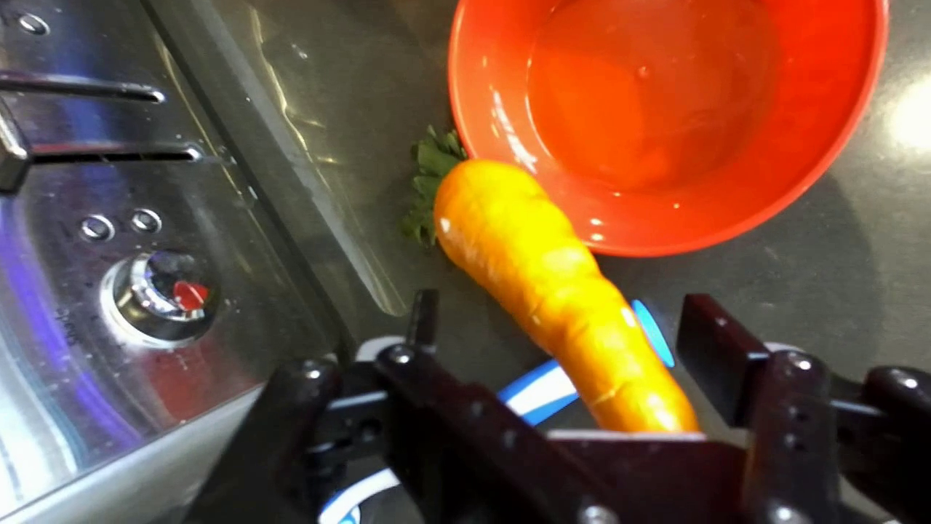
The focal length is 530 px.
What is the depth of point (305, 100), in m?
0.29
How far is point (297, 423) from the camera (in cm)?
9.7
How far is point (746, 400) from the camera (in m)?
0.13
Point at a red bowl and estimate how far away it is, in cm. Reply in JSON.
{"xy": [673, 108], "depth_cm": 22.0}
